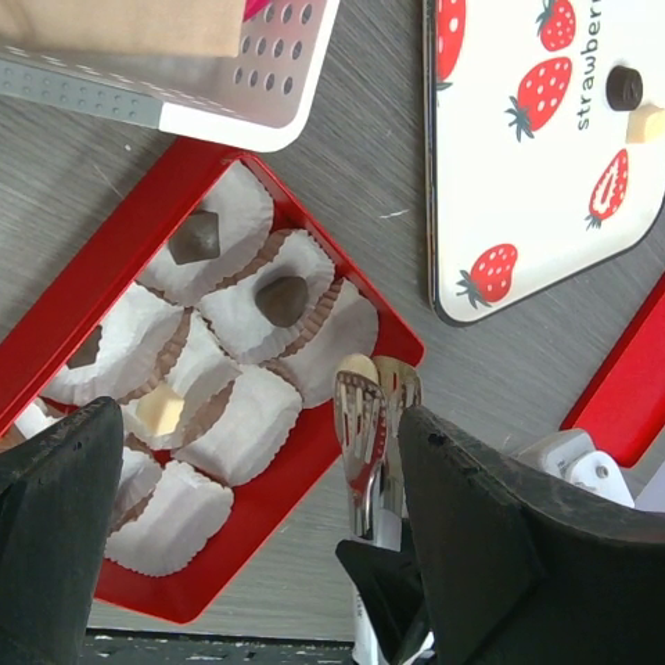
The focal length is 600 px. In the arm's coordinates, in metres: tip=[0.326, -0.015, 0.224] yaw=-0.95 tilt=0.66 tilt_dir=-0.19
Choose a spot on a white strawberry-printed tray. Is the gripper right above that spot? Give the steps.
White strawberry-printed tray: at (556, 72)
Going straight down, the gripper lands at: (71, 223)
Error right in the picture ≈ 0.346 m
Error up in the picture ≈ 0.068 m
Picture right, in the arm's axes = (cos(yaw), sin(yaw)) = (cos(-0.95), sin(-0.95)) = (0.582, -0.813)
Picture up, in the arm's axes = (-sin(yaw), cos(yaw)) = (0.813, 0.582)
Move = error right × picture right + error up × picture up = 0.346 × (0.582, -0.813) + 0.068 × (0.813, 0.582) = (0.257, -0.242) m
New position = tip + move = (0.326, -0.015) + (0.257, -0.242) = (0.583, -0.257) m
Distance to move = √(0.257² + (-0.242)²) = 0.353 m
Lined up (within 0.02 m)? 0.353 ≥ 0.02, so no
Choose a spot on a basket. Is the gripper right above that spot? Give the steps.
Basket: at (254, 82)
Going straight down, the gripper lands at: (71, 223)
Error right in the picture ≈ 0.085 m
Error up in the picture ≈ 0.067 m
Picture right, in the arm's axes = (cos(yaw), sin(yaw)) = (cos(-0.95), sin(-0.95)) = (0.582, -0.813)
Picture up, in the arm's axes = (-sin(yaw), cos(yaw)) = (0.813, 0.582)
Move = error right × picture right + error up × picture up = 0.085 × (0.582, -0.813) + 0.067 × (0.813, 0.582) = (0.104, -0.030) m
New position = tip + move = (0.326, -0.015) + (0.104, -0.030) = (0.430, -0.045) m
Distance to move = √(0.104² + (-0.030)²) = 0.108 m
Lined up (within 0.02 m)? 0.108 ≥ 0.02, so no
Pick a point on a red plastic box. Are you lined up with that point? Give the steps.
Red plastic box: at (172, 596)
Going straight down, the gripper lands at: (71, 223)
Error right in the picture ≈ 0.025 m
Error up in the picture ≈ -0.255 m
Picture right, in the arm's axes = (cos(yaw), sin(yaw)) = (cos(-0.95), sin(-0.95)) = (0.582, -0.813)
Picture up, in the arm's axes = (-sin(yaw), cos(yaw)) = (0.813, 0.582)
Move = error right × picture right + error up × picture up = 0.025 × (0.582, -0.813) + (-0.255) × (0.813, 0.582) = (-0.193, -0.169) m
New position = tip + move = (0.326, -0.015) + (-0.193, -0.169) = (0.133, -0.184) m
Distance to move = √((-0.193)² + (-0.169)²) = 0.257 m
Lined up (within 0.02 m)? 0.257 ≥ 0.02, so no
